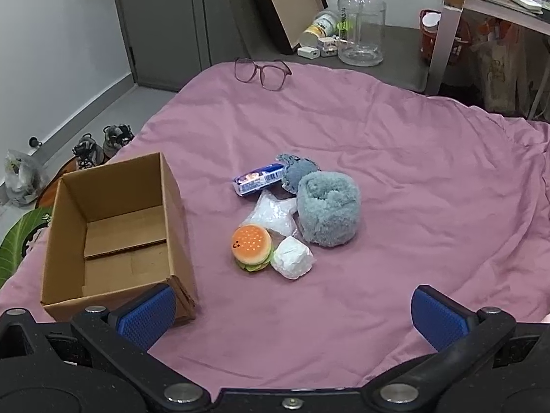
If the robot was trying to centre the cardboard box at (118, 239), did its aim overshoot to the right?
yes
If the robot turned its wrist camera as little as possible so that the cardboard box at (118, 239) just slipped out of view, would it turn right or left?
right
